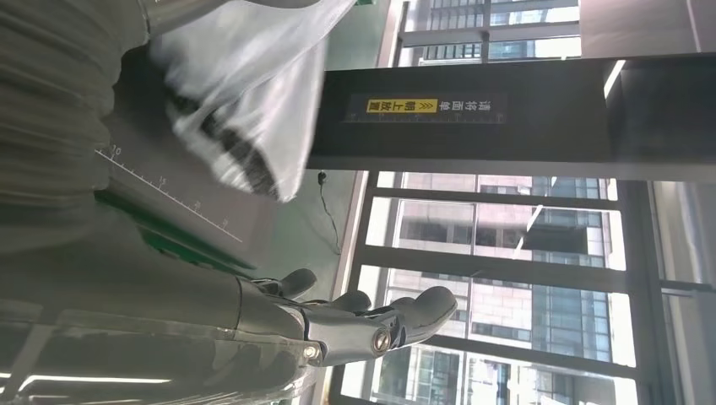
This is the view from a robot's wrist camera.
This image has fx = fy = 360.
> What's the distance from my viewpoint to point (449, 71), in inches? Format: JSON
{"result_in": 18.5}
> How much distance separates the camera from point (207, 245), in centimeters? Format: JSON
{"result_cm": 39.1}
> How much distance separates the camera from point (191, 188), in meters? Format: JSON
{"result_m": 0.348}
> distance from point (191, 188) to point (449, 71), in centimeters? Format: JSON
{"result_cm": 34.4}
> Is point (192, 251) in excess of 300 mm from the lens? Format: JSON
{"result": true}
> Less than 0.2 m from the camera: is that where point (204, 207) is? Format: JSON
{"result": false}
